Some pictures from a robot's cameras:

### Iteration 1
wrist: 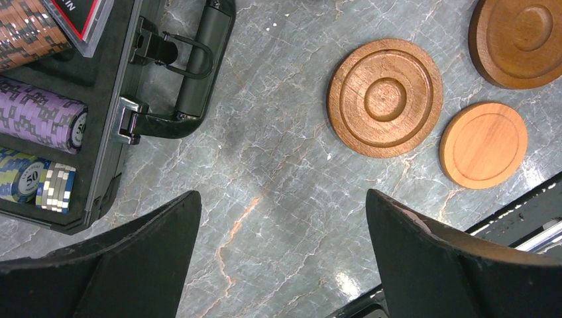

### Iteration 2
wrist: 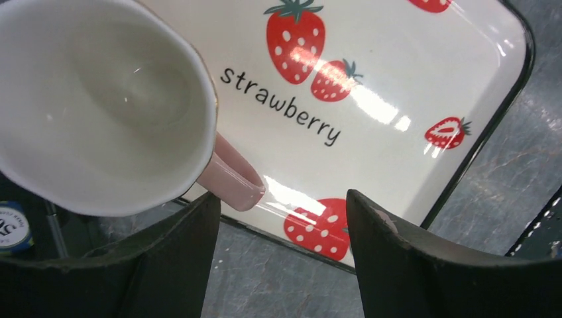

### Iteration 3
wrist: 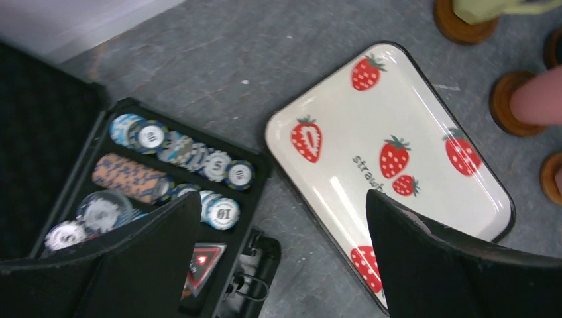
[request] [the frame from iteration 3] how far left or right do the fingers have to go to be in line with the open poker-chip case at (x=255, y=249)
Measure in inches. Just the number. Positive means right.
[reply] -1.4
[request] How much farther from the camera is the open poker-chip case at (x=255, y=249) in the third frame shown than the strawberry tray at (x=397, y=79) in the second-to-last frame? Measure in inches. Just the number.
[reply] 4.7
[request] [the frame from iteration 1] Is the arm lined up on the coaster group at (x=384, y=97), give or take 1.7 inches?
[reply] no
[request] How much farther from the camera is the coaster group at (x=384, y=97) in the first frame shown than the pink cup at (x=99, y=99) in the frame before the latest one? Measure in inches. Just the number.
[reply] 4.8
